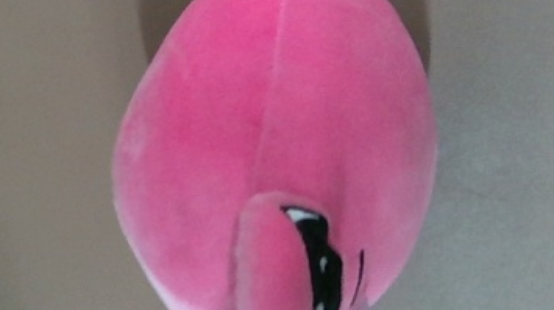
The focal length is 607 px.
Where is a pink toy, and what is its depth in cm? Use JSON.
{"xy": [277, 158], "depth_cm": 19.6}
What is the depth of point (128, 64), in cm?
36.0
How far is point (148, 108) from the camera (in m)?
0.248
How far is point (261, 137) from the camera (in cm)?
20.3
